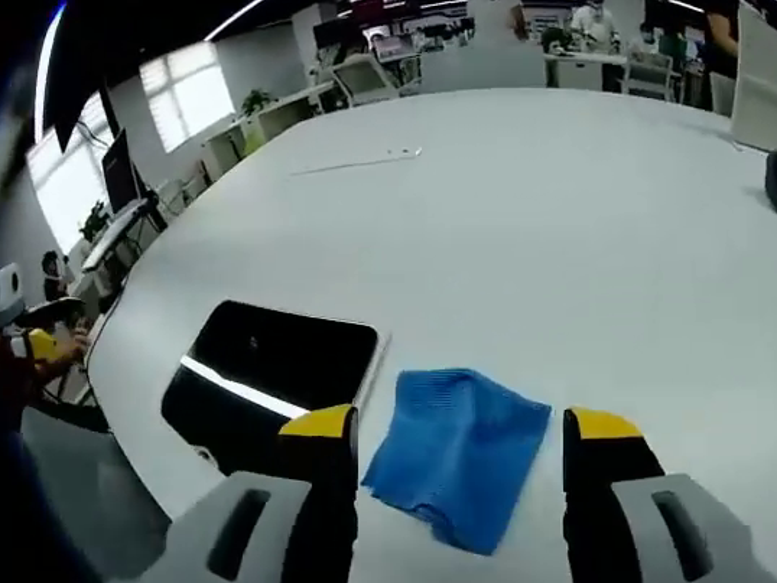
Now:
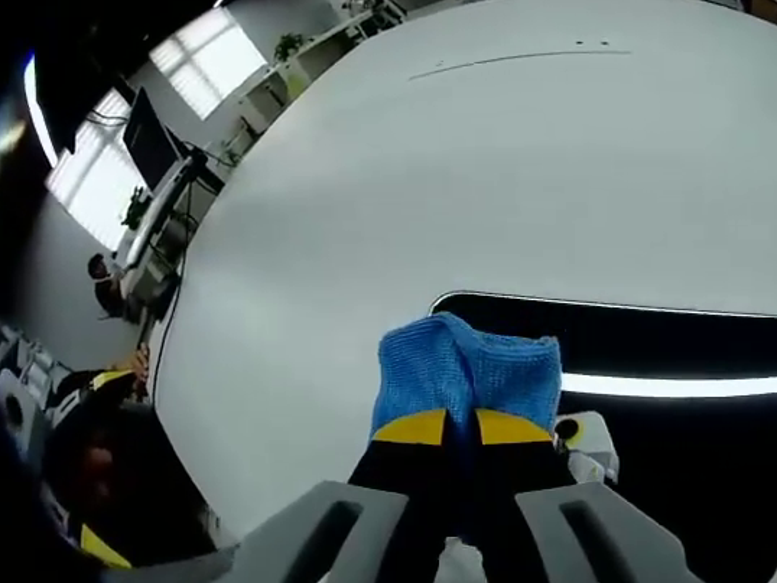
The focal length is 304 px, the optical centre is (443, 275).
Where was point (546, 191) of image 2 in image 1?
[281, 257]
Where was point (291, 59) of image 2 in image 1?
[254, 116]
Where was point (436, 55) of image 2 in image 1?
[310, 157]
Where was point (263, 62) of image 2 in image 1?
[231, 111]
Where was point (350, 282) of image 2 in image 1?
[198, 295]
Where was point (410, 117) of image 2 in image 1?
[263, 208]
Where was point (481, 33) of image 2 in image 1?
[348, 139]
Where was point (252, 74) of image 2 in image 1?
[219, 120]
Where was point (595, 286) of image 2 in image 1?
[270, 300]
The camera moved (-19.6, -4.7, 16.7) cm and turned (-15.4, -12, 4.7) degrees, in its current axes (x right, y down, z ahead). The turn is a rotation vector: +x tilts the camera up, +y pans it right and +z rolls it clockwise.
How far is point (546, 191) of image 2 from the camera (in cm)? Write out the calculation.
Match in image 1: (281, 257)
Lens distortion: too large to triangulate
Estimated depth ≈ 18.3 cm
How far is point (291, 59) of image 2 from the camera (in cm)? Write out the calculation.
Match in image 1: (254, 116)
Lens distortion: too large to triangulate
Estimated depth ≈ 265.1 cm
